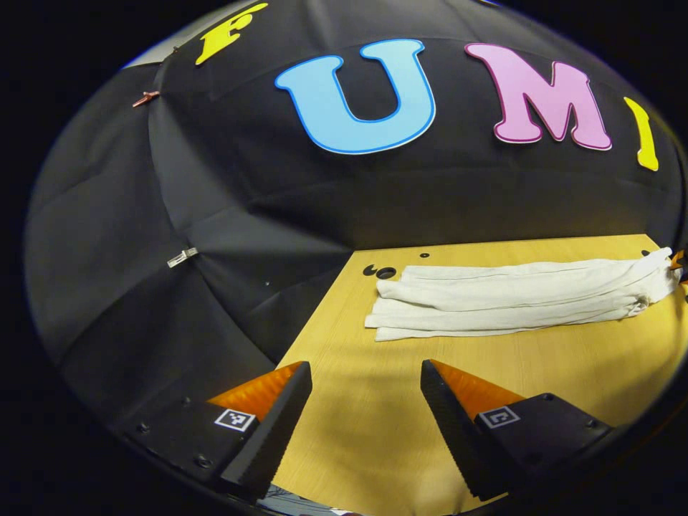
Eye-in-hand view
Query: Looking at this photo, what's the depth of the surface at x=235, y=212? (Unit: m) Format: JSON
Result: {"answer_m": 0.646}
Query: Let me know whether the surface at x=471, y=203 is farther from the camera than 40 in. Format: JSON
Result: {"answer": false}
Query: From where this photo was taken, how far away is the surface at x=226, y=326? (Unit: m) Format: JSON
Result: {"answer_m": 0.667}
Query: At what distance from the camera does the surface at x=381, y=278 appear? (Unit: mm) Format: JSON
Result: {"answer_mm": 590}
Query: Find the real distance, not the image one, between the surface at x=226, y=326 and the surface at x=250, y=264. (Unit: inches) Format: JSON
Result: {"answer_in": 10.1}
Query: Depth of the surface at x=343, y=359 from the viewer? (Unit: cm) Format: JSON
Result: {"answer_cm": 37.8}
